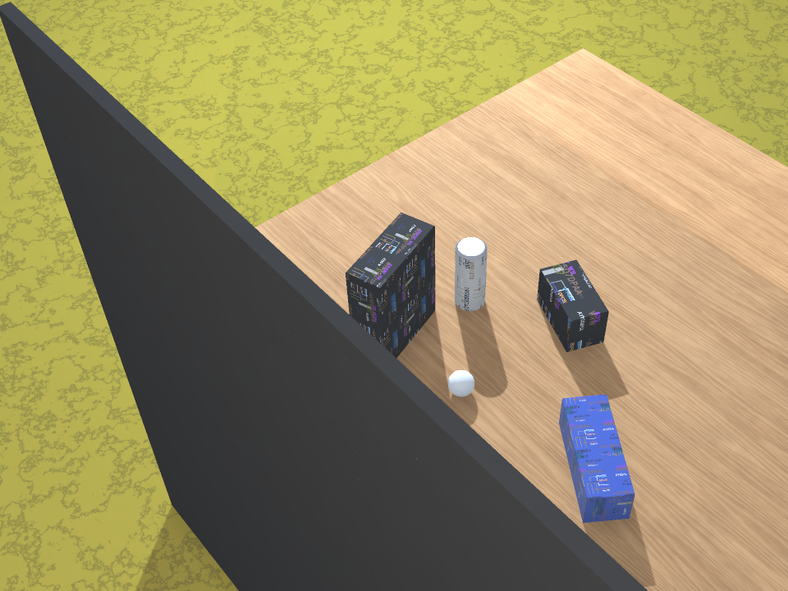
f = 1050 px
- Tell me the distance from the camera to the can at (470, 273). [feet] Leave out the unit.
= 5.7
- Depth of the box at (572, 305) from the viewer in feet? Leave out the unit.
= 5.6
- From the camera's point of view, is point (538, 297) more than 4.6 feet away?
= Yes
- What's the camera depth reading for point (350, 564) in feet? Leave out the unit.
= 4.6
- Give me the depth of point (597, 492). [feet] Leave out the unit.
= 4.9
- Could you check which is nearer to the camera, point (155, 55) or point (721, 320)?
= point (721, 320)
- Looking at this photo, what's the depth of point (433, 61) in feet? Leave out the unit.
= 11.4
